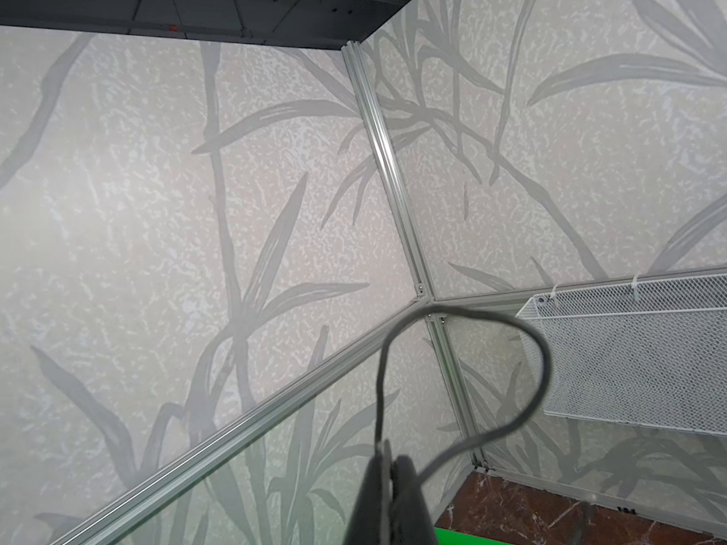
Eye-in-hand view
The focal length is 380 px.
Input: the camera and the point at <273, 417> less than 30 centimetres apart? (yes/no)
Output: No
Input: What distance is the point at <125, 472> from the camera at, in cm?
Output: It's about 51.6 centimetres away.
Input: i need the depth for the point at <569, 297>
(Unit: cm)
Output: Roughly 63.8 centimetres.
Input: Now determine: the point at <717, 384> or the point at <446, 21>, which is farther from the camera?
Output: The farther one is the point at <446, 21>.
